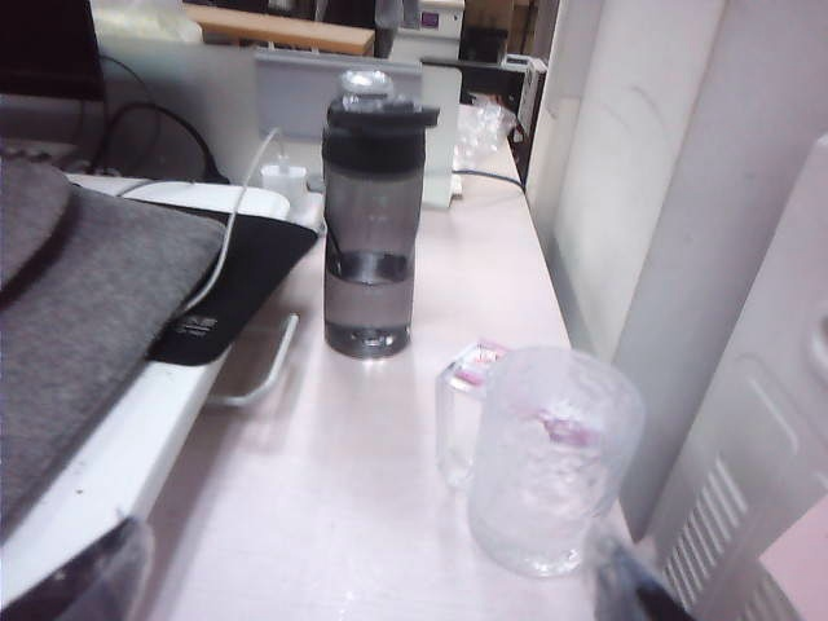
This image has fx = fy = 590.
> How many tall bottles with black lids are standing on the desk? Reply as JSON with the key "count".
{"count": 1}
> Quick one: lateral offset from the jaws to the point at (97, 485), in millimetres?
140 millimeters to the left.
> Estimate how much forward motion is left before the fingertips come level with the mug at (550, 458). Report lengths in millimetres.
145 millimeters.
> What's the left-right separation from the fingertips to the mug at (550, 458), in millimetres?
67 millimeters to the right.
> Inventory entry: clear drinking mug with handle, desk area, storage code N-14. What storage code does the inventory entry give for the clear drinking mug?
The storage code for the clear drinking mug is N-14.
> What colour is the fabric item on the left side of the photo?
Dark grey
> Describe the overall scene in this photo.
The photo shows a pale, cluttered desk in what looks like an office or workspace, with drinkware standing on it. On the left are a grey fabric item, a black mat and some cables on a white raised surface, with a dark screen behind them. A pale wall or panel runs along the right side, and the background is filled with furniture and equipment.
